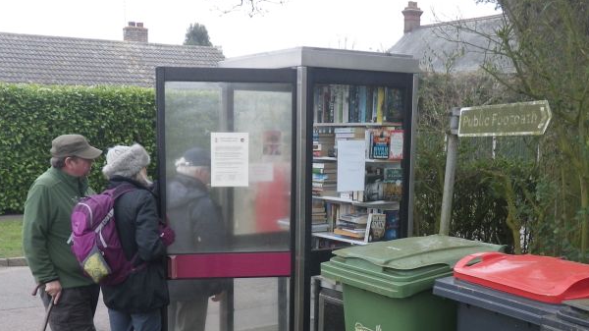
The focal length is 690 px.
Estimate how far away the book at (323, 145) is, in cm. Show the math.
Edges: (325, 128), (325, 157)
Physical size ~ 19.5 cm
Size in pixels = 157 - 128 = 29 px
Distance = focal length * physical size / size in pixels = 690 * 19.5 / 29 = 464.0 cm
